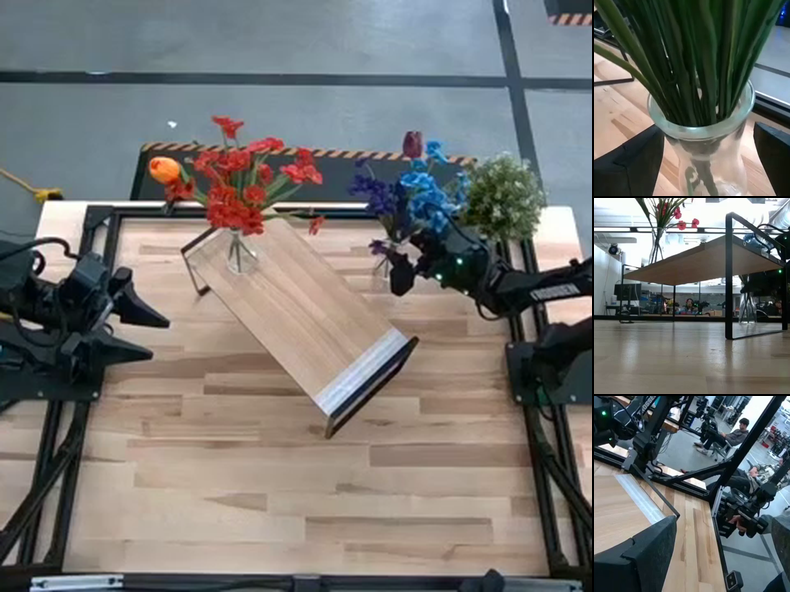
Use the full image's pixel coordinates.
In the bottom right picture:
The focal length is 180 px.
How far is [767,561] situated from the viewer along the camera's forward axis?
228.3 centimetres

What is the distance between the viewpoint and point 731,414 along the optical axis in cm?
488.6

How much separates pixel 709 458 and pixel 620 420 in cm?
368.1

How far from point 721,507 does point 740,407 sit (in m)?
4.698

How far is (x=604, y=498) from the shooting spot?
40.3 centimetres

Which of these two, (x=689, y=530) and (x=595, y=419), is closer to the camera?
(x=595, y=419)

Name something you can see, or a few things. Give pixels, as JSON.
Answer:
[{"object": "seated person", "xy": [739, 431]}]

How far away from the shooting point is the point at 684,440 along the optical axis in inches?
167.44

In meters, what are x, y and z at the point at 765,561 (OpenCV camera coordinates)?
(0.983, 0.903, 2.258)

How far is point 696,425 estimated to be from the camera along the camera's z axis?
236.8cm

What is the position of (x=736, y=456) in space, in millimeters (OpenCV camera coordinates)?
(200, -166, 768)

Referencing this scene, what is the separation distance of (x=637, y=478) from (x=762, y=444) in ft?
16.108

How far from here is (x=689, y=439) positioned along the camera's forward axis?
4.432m

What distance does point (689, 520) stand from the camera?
72.3 cm

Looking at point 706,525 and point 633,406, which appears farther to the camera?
point 706,525

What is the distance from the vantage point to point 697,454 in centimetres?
397.1

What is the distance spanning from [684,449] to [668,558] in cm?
384.9

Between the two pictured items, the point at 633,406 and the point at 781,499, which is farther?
the point at 781,499
